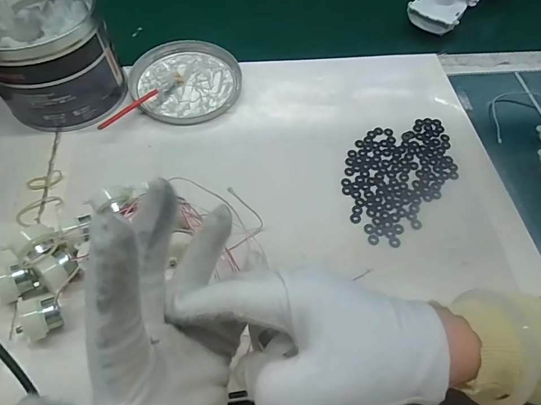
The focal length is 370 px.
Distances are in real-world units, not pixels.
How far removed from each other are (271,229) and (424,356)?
20.6cm

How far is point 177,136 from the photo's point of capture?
0.425 meters

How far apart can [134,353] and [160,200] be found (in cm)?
6.3

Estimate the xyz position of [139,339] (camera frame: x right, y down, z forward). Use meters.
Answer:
(-0.052, 0.055, 0.152)

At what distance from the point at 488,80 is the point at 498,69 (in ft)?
0.103

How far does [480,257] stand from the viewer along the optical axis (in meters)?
0.343

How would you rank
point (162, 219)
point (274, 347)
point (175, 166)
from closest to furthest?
point (162, 219), point (274, 347), point (175, 166)

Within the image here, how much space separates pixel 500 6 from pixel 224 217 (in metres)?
0.652

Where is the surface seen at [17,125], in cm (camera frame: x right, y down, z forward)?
(-27.3, -8.3, 42.4)

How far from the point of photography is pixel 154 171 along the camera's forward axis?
39.9 cm

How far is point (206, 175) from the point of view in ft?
1.321

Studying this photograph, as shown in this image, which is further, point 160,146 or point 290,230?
point 160,146

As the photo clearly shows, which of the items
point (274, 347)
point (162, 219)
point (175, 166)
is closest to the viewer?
point (162, 219)

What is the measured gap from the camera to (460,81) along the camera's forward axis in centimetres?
47.0

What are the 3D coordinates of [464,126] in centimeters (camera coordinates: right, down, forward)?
(23.1, -9.1, 43.0)

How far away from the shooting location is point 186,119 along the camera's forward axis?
0.436 meters

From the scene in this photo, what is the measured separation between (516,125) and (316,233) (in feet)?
0.911

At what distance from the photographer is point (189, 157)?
41.3 cm

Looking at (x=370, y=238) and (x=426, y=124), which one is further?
(x=426, y=124)

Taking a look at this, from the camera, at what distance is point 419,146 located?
1.362 ft

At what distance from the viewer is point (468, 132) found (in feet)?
1.396

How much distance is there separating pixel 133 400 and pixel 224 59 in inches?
16.40

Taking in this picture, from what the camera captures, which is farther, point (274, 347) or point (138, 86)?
point (138, 86)
